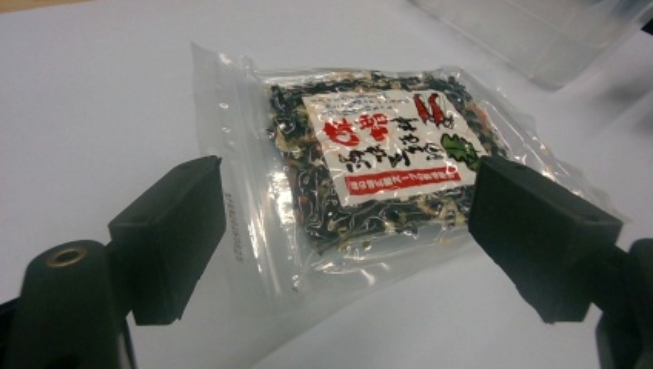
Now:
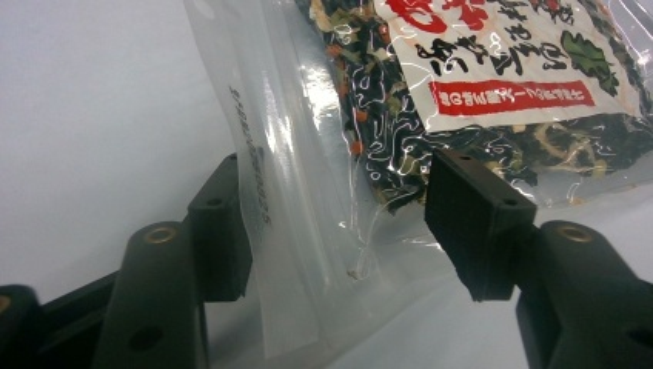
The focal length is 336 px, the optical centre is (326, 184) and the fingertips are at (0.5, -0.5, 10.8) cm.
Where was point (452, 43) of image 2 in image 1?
[362, 151]
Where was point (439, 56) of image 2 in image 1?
[353, 160]
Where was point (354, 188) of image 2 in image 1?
[297, 241]
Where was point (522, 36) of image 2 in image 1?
[412, 141]
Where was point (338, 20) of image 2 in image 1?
[292, 144]
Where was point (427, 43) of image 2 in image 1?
[346, 153]
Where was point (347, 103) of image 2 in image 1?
[295, 193]
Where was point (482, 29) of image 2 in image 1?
[384, 140]
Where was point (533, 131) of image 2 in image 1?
[416, 199]
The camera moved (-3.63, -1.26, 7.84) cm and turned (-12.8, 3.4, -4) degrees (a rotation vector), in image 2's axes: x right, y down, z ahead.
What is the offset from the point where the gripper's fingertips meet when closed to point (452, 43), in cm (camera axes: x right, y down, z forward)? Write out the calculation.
Match in image 1: (362, 151)
Lens distortion: small
Without the rotation = (362, 151) rotated by (12.8, -3.4, 4) degrees = (348, 75)
Parallax in x = 348 - 452 = -104 px
Pixels from centre = 348 - 326 = 22 px
Depth = (focal length * move right - pixels from centre * move ahead) / parallax = (336 * (-3.63) - 22 * 7.84) / (-104) = (-1219.68 - 172.48) / (-104) = -1392.16 / (-104) = 13.4 cm
Right of the camera = (x - centre x) * depth / focal length = (452 - 326) * 13.4 / 336 = 5.0 cm
Down from the camera = (y - centre y) * depth / focal length = (43 - 184) * 13.4 / 336 = -5.6 cm
Offset = (right, down, depth) - fingertips = (5.0, -5.6, 13.4) - (0.5, -0.5, 10.8) = (4.5, -5.1, 2.6) cm
Between the fingers? no
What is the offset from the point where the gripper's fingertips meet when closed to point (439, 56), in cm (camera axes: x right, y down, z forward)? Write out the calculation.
Match in image 1: (353, 160)
Lens distortion: small
Without the rotation = (353, 160) rotated by (12.8, -3.4, 4) degrees = (338, 84)
Parallax in x = 338 - 439 = -101 px
Pixels from centre = 338 - 326 = 12 px
Depth = (focal length * move right - pixels from centre * move ahead) / parallax = (336 * (-3.63) - 12 * 7.84) / (-101) = (-1219.68 - 94.08) / (-101) = -1313.76 / (-101) = 13.0 cm
Right of the camera = (x - centre x) * depth / focal length = (439 - 326) * 13.0 / 336 = 4.4 cm
Down from the camera = (y - centre y) * depth / focal length = (56 - 184) * 13.0 / 336 = -5.0 cm
Offset = (right, down, depth) - fingertips = (4.4, -5.0, 13.0) - (0.5, -0.5, 10.8) = (3.9, -4.5, 2.2) cm
Between the fingers? no
